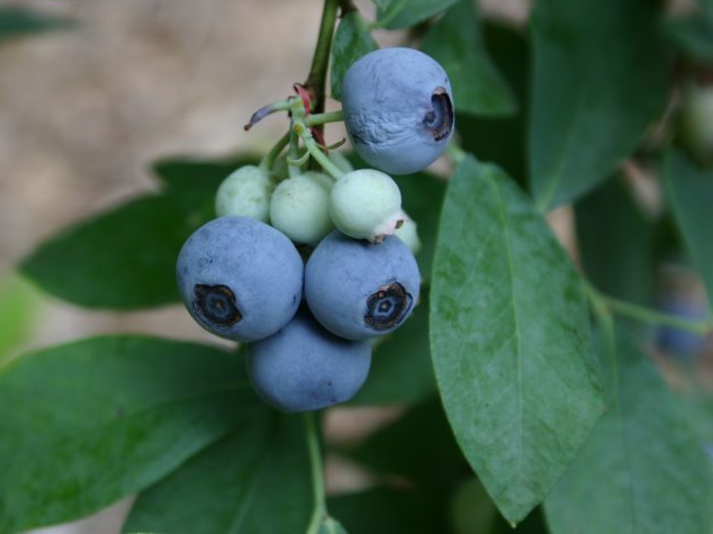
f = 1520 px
> Give me the depth of the blueberry cluster at (322,237). A rough figure will do.
204 millimeters
> What's the depth of the unripe green berry at (366,205) in this frame? A rough figure will do.
190 millimeters
> what is distance of the blueberry at (398,109) to the camera
A rough figure will do.
193 millimeters
> How far is point (351,237) to the blueberry at (398,109)? A rough figure will do.
18 millimeters
> which one closer to camera, point (497,139) or point (351,237)?
point (351,237)
